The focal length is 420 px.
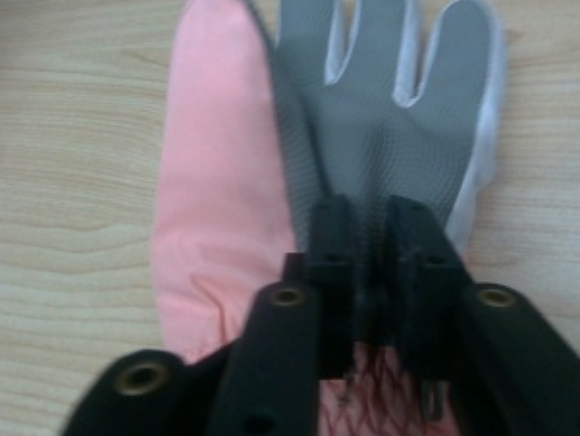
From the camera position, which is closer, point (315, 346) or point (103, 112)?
point (315, 346)

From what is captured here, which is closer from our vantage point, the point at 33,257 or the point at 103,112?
the point at 33,257

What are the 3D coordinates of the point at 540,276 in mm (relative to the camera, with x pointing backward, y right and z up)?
(-122, 77, -18)

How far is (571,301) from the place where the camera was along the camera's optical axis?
0.116 metres

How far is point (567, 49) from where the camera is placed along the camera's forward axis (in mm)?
149

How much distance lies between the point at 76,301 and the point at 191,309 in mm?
63

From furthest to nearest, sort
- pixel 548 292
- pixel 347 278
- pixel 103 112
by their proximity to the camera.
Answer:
pixel 103 112, pixel 548 292, pixel 347 278

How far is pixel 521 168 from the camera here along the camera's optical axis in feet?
0.447

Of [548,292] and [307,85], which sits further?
[307,85]

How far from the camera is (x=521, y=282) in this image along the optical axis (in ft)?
0.403

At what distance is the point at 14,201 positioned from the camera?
8.02 inches

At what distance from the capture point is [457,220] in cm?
10.9

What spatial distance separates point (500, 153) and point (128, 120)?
0.163 m

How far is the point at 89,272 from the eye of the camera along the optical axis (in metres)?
0.174

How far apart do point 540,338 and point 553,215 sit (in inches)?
3.39

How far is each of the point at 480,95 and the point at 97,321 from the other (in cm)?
15.6

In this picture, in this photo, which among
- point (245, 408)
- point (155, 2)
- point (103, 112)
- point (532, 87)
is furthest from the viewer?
point (155, 2)

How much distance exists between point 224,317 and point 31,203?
12.7 centimetres

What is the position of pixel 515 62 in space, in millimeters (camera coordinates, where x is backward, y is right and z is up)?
(-153, 87, 60)

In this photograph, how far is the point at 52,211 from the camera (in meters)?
0.194

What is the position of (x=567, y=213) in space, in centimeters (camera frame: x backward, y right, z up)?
(-12.6, 8.9, 0.2)

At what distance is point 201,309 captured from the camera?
13.3 cm

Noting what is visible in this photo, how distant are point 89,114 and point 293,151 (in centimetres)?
13.6
